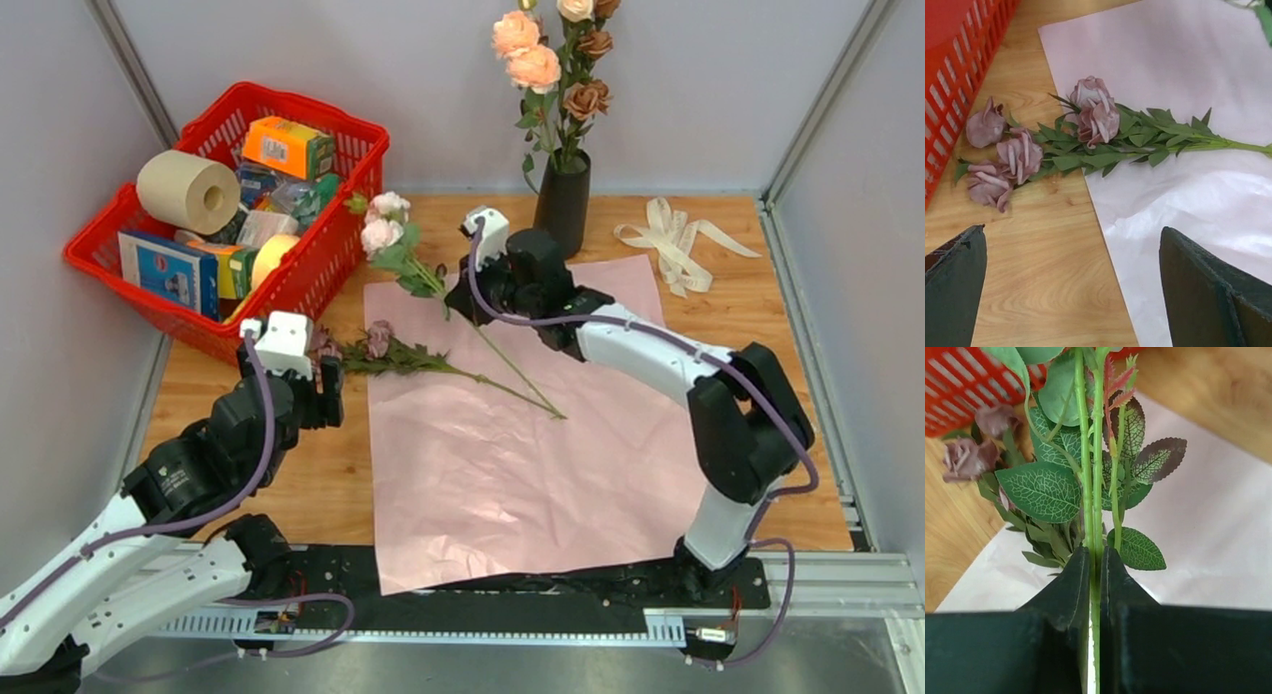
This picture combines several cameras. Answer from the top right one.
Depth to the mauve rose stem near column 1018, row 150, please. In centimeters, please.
Approximately 35.2 cm.
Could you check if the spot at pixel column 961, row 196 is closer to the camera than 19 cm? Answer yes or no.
No.
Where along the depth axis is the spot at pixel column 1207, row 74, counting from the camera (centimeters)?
Approximately 45.3 cm.
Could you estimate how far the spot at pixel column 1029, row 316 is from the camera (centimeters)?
Approximately 35.3 cm.
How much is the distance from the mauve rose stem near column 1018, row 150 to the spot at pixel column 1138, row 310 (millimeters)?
Approximately 177 mm.
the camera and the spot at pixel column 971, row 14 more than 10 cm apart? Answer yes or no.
Yes.
